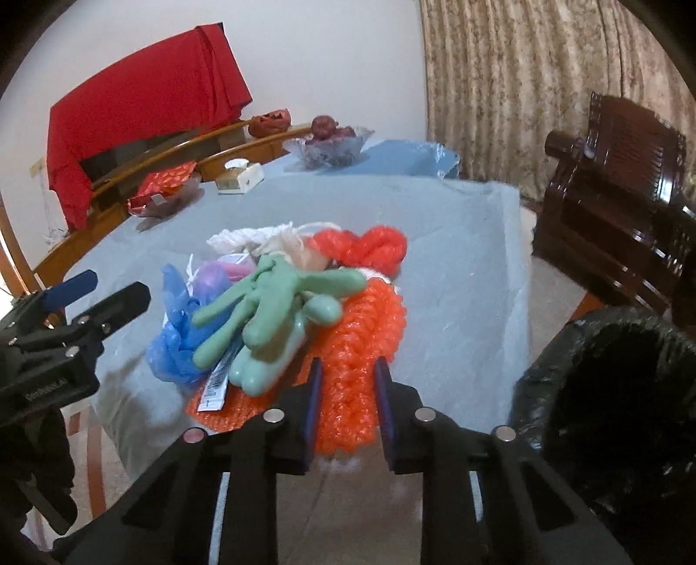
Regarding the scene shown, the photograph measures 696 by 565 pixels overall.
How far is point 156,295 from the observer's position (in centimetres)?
32.0

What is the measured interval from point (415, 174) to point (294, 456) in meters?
0.736

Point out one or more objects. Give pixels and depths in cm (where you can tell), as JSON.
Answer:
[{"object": "black liner", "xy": [609, 370]}, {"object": "blue plastic bag", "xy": [174, 330], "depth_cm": 17.1}, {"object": "green rubber glove", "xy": [270, 313], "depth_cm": 13.9}]

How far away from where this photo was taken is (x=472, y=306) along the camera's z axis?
0.224 metres

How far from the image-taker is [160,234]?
0.519 m

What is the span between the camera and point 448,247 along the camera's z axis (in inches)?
11.92

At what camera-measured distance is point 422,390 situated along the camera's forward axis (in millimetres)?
175

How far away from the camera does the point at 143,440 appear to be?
0.155 metres

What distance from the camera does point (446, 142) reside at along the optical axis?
2059 mm

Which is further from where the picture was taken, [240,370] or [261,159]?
[261,159]

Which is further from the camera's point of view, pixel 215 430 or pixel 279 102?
pixel 279 102

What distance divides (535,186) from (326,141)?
6.046 feet

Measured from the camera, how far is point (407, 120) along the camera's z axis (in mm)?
1998

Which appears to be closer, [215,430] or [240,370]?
[240,370]

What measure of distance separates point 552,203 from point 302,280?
1251 mm

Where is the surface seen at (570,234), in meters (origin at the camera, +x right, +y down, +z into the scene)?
(0.981, -0.271, 0.851)

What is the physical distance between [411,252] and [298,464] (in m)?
0.276

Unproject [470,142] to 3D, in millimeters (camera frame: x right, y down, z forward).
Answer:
(1048, -1322, 1844)
